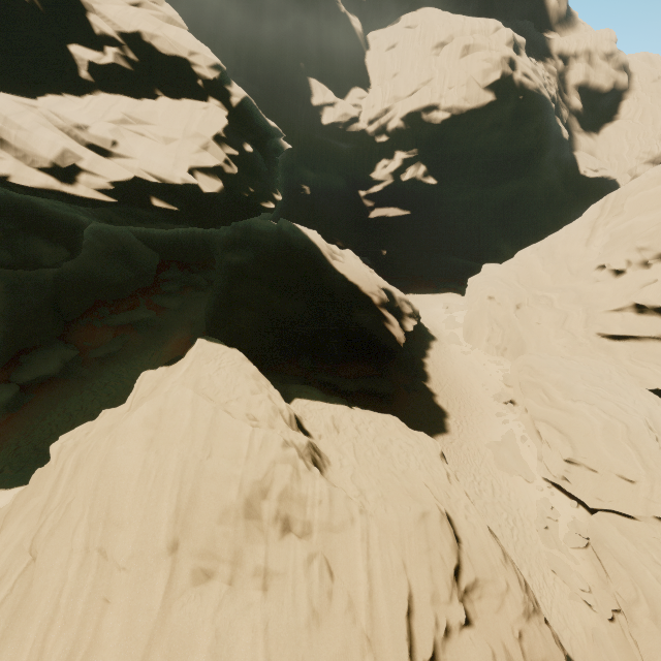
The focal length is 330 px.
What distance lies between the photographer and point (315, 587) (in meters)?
8.21

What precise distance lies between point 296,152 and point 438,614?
5815 cm

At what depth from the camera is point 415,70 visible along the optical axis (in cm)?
5250

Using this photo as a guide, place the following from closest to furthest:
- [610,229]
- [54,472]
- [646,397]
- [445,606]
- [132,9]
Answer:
[445,606] < [54,472] < [132,9] < [646,397] < [610,229]

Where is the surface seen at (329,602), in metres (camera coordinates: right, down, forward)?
(-0.01, 6.72, 8.16)

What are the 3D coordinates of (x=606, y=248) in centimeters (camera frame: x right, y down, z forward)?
(2296, -682, 2747)

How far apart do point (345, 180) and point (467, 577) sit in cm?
5558

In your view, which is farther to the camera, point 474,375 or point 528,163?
point 528,163

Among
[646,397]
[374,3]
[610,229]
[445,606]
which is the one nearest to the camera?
[445,606]

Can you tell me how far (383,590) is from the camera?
28.4 feet

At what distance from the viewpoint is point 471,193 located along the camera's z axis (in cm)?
5944

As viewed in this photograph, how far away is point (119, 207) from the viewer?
14.1 m

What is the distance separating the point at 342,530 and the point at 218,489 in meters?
3.69

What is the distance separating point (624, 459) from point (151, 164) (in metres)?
27.5

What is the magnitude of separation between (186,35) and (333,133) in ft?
135

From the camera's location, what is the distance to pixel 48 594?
26.3 ft

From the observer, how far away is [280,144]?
69.9 ft

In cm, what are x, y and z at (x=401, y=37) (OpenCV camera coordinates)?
(1154, -4776, 5391)

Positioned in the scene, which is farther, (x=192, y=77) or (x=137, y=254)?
(x=137, y=254)

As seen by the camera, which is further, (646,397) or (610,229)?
(610,229)

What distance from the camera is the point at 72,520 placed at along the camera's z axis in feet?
28.6

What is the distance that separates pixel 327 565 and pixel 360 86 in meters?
65.3

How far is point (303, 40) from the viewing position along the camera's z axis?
54.4 metres
